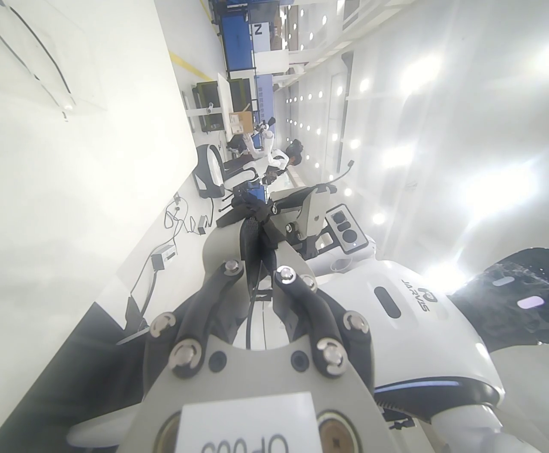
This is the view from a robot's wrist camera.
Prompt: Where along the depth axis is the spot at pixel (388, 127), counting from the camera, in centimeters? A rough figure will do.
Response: It's roughly 419 cm from the lens.

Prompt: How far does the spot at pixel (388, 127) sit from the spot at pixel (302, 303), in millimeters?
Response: Around 5371 mm.

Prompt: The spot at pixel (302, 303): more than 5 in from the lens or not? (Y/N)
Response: N.

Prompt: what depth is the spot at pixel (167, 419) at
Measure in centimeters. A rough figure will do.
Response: About 5 cm.

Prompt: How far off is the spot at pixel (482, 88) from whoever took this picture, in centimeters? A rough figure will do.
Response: Somewhere near 277 cm.

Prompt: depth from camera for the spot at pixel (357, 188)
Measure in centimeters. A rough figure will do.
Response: It's about 527 cm away.

